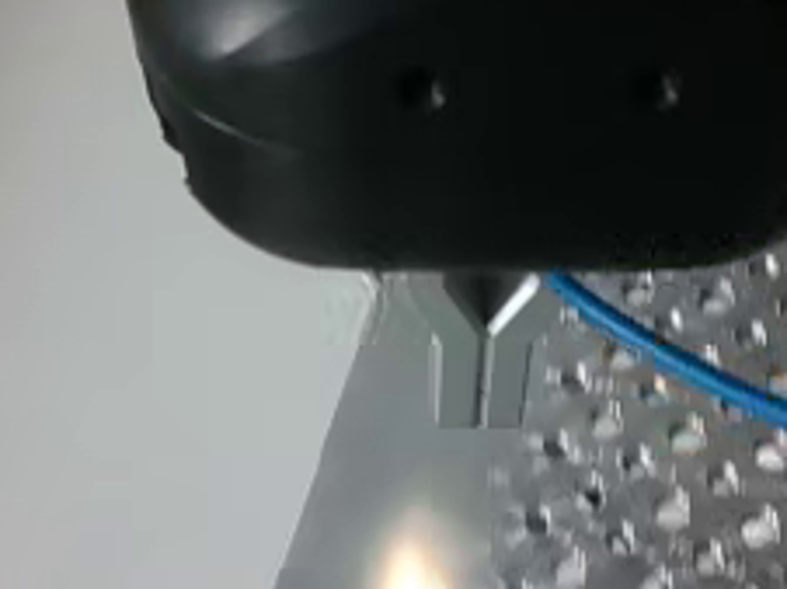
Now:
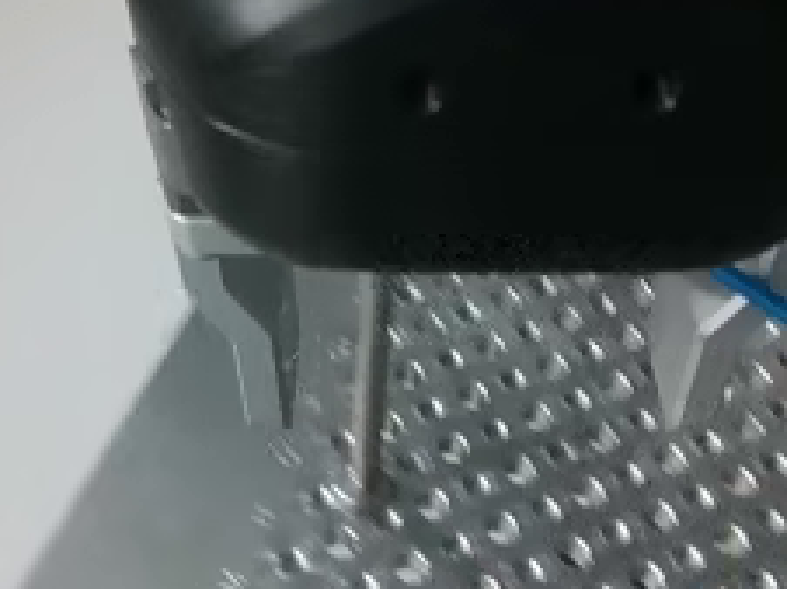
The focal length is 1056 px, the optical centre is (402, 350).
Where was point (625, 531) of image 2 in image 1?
out of view
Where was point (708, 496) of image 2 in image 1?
out of view
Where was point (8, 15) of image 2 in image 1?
out of view
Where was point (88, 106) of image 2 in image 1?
out of view
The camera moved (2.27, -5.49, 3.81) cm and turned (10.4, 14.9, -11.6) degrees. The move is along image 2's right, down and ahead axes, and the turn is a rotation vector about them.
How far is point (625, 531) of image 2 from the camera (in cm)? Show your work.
Same point in image 1: out of view, so can't triangulate
Depth by eye ~ 29.5 cm
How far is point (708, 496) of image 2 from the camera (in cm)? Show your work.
Same point in image 1: out of view, so can't triangulate
Depth by eye ~ 30.4 cm
